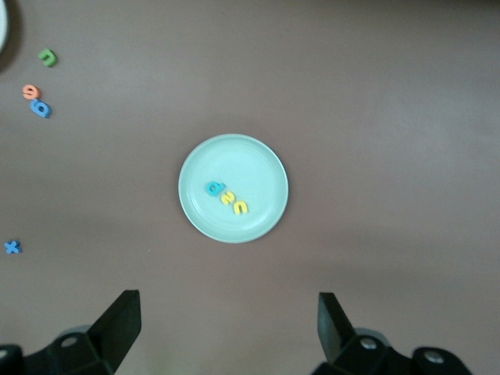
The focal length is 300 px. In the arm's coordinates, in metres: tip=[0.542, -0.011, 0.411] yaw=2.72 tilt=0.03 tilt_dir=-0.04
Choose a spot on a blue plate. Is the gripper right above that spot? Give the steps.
Blue plate: at (233, 183)
Where the gripper would land: (250, 193)
Offset right in the image ≈ -0.031 m
Offset up in the image ≈ 0.019 m
Image right, in the arm's axes = (cos(yaw), sin(yaw)) = (cos(2.72), sin(2.72)) = (-0.912, 0.409)
Image up, in the arm's axes = (-sin(yaw), cos(yaw)) = (-0.409, -0.912)
Move = offset right * image right + offset up * image up = -0.031 * (-0.912, 0.409) + 0.019 * (-0.409, -0.912) = (0.021, -0.030) m
Goal = tip + move = (0.542, -0.011) + (0.021, -0.030) = (0.563, -0.041) m
Length of the move = sqrt(0.021^2 + (-0.030)^2) = 0.037 m
Lined up (within 0.02 m)? 0.037 >= 0.02, so no
